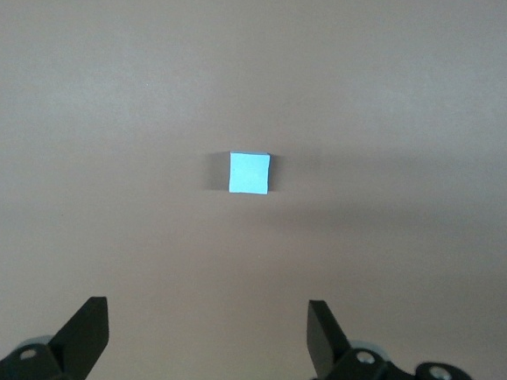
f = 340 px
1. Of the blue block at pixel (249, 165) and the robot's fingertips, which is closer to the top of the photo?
the blue block at pixel (249, 165)
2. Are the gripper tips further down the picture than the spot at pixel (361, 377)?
no
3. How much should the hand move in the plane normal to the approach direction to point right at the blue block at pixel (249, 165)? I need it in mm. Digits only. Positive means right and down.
(39, -69)
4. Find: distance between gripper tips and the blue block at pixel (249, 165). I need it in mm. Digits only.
365
